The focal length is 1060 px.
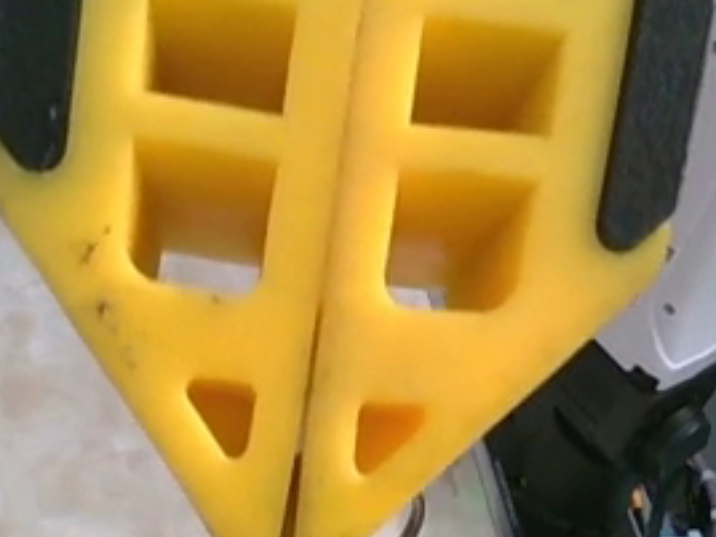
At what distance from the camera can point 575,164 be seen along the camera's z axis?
7.8 cm

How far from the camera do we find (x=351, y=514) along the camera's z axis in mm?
81

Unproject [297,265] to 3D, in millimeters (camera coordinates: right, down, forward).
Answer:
(-4, 0, 78)

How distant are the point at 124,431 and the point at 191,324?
495 millimetres

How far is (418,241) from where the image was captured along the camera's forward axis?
86 mm

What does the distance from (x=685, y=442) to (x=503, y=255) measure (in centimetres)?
44.0

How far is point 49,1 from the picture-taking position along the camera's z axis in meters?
0.074

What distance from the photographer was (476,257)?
0.285 ft

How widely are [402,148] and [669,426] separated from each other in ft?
1.449

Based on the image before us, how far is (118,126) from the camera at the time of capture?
75mm

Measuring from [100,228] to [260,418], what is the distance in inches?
0.72

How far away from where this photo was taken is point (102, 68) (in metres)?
0.075

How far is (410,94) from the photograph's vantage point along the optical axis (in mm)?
77

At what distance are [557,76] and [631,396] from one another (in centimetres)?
41.9

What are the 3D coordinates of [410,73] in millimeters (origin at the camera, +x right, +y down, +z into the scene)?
(4, -14, 76)

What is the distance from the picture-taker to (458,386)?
3.15 inches

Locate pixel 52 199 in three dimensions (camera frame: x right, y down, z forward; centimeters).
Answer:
(-2.2, -0.5, 7.6)
